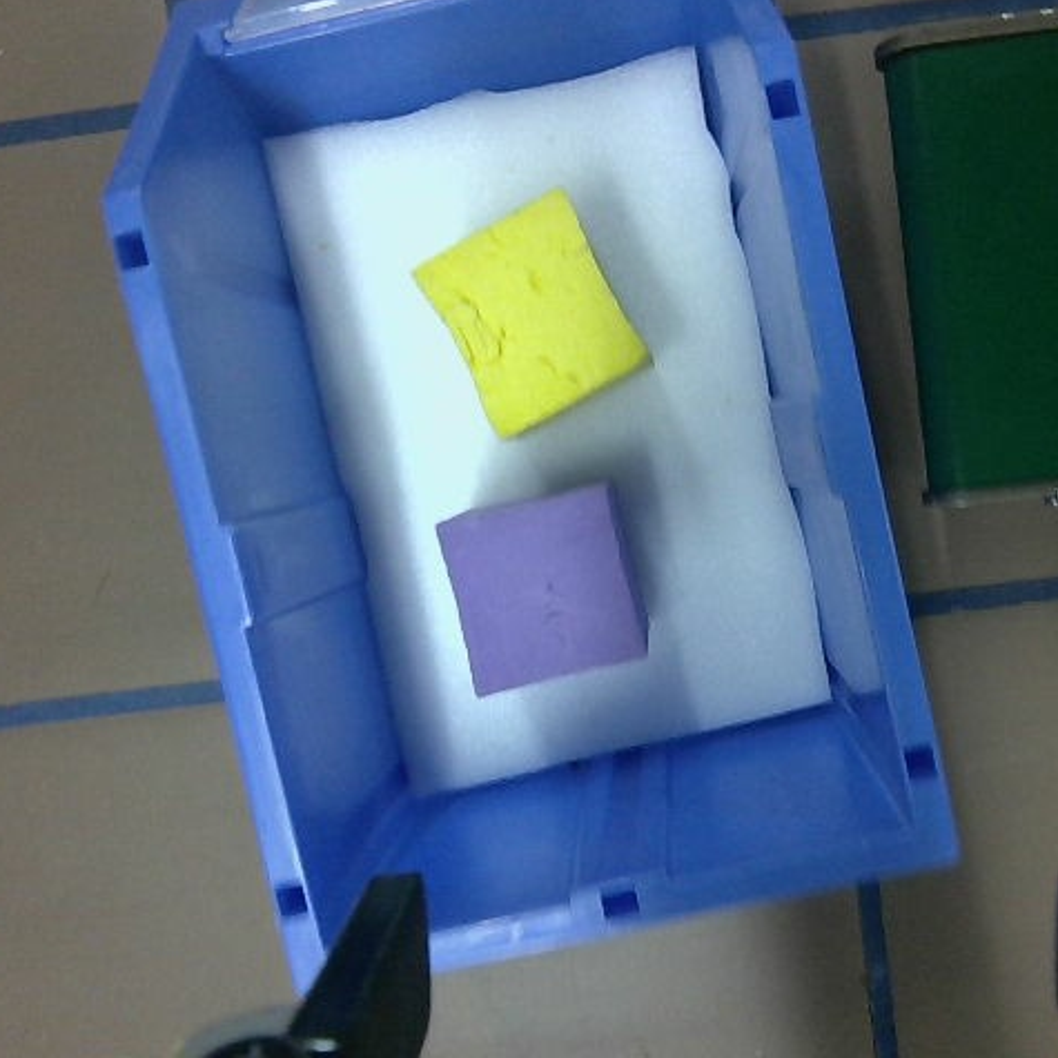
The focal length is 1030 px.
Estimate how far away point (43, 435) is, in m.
0.434
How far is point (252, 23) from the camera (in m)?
0.357
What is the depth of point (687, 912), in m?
0.298
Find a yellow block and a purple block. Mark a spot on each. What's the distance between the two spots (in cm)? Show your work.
Yellow block: at (531, 312), depth ≈ 33.7 cm
Purple block: at (540, 589), depth ≈ 34.0 cm
Gap across the image ≈ 9.1 cm
Depth gap = 34.0 - 33.7 = 0.3 cm
Straight-line distance = √(gap across the image² + depth gap²) = √(9.1² + 0.3²) = 9.1 cm
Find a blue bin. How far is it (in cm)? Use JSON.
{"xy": [203, 435], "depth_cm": 29.7}
